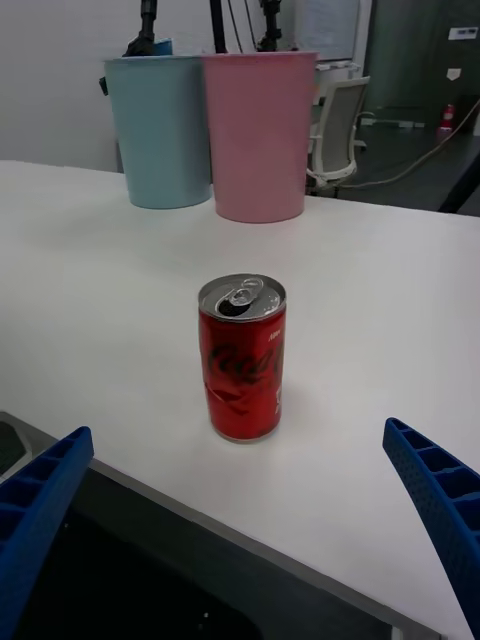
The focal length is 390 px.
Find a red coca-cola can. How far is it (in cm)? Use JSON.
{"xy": [243, 358], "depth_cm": 22.4}
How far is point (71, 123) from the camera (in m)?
1.791
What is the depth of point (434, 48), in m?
5.529
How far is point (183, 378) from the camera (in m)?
0.325
